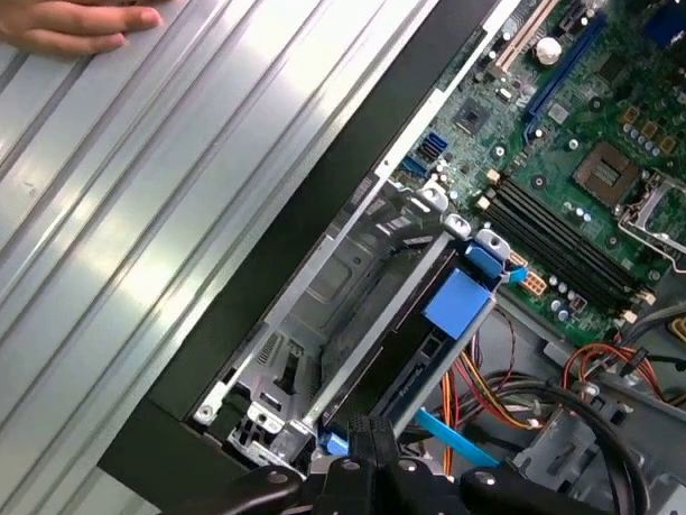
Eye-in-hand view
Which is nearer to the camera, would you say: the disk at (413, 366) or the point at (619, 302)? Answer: The disk at (413, 366).
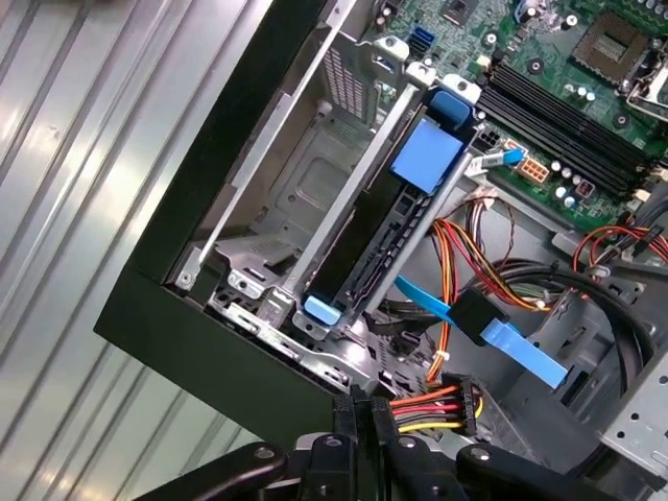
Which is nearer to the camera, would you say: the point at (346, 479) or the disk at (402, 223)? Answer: The point at (346, 479).
